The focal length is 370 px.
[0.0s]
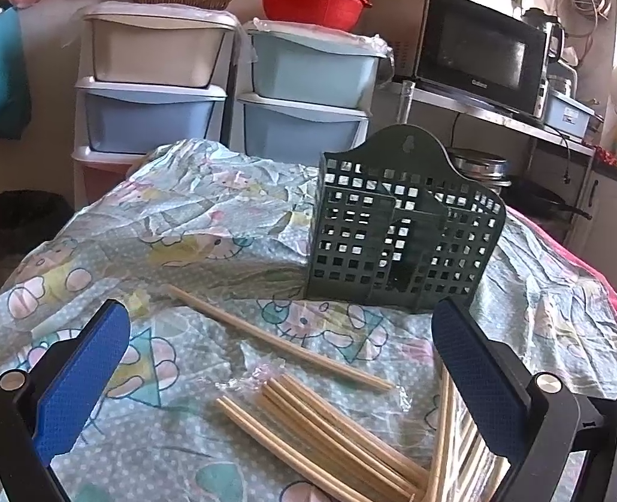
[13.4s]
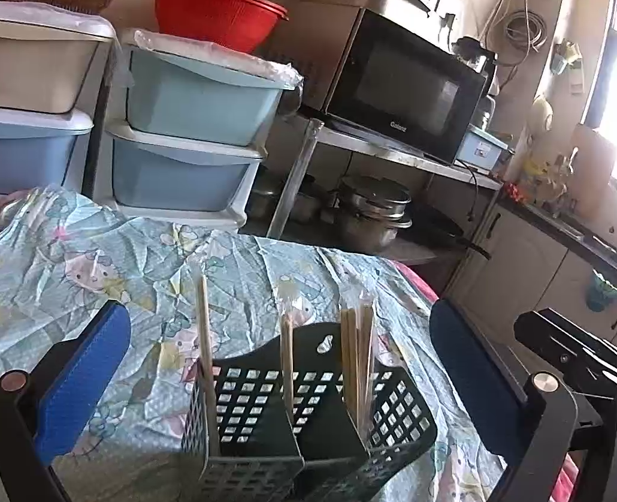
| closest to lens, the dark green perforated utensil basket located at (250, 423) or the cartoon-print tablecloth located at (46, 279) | dark green perforated utensil basket |
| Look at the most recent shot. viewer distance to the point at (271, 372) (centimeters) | 26 |
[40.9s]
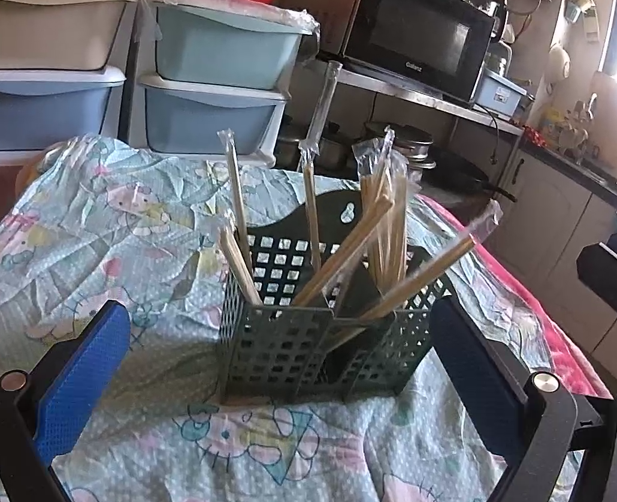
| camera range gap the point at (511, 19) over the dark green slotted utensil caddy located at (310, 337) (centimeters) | 117 |
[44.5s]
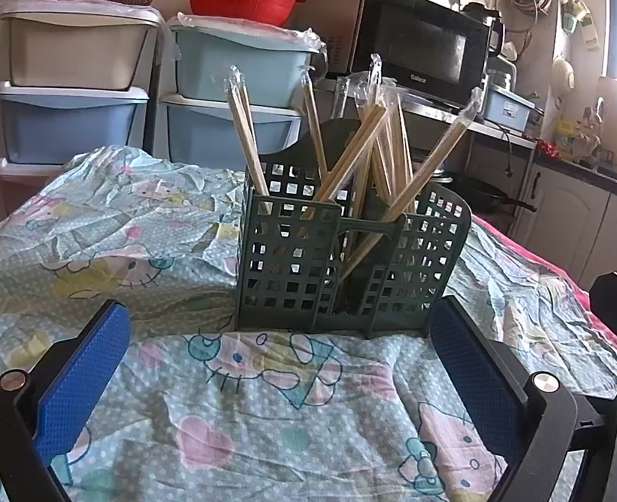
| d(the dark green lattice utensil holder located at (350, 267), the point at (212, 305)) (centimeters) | 11 |
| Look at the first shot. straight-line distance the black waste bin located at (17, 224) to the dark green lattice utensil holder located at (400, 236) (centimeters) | 98 |
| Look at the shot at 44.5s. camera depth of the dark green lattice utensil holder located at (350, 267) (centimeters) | 27 |
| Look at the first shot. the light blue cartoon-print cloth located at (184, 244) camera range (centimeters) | 36 |
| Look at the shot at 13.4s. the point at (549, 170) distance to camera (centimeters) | 165 |
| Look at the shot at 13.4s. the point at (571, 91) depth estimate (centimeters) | 156 |
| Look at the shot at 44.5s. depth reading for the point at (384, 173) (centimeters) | 29 |
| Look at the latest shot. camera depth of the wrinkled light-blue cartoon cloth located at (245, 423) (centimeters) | 19 |
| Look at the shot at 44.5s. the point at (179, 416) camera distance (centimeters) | 18 |
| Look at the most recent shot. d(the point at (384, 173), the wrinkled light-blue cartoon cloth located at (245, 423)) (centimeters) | 21 |
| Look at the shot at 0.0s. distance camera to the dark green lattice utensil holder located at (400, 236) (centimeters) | 31 |
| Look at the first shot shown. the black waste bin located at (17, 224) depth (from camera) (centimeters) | 77 |
